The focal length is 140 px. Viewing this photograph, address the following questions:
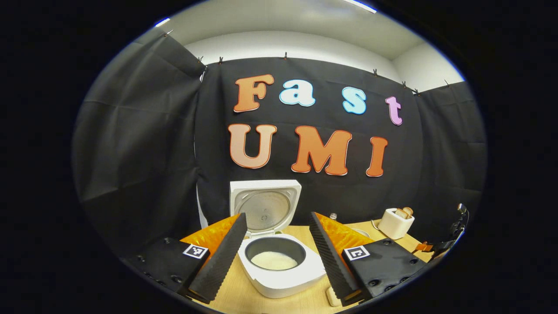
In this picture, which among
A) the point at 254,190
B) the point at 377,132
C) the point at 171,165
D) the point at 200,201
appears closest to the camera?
the point at 254,190

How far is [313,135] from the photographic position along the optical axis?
80.9 cm

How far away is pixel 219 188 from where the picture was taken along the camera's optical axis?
92.1 centimetres

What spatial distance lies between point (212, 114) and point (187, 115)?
19.1 centimetres

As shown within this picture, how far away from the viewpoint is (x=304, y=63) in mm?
795

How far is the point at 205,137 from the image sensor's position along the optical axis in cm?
86.8

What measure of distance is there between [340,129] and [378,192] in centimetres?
59.9

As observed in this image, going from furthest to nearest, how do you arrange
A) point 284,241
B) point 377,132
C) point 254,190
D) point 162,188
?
1. point 377,132
2. point 162,188
3. point 284,241
4. point 254,190

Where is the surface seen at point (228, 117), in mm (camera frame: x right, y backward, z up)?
(-335, -845, 312)

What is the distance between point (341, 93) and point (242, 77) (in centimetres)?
70.1

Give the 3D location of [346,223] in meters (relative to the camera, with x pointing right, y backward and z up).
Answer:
(0.495, -0.826, -0.540)

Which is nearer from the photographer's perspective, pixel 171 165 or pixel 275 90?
pixel 171 165

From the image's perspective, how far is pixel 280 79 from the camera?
0.81 meters

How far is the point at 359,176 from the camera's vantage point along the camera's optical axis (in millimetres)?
808

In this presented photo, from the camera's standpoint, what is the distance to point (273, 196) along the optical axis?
41.5 centimetres

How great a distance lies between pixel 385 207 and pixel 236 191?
3.648ft

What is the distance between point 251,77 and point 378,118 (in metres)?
0.96

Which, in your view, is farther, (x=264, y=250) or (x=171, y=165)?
(x=171, y=165)

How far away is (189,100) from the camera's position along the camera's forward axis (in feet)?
2.48

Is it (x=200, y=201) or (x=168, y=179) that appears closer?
(x=168, y=179)

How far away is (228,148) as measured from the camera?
885 mm

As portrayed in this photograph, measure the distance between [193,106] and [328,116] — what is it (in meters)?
0.94

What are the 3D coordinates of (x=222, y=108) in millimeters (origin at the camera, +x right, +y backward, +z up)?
(-395, -858, 393)
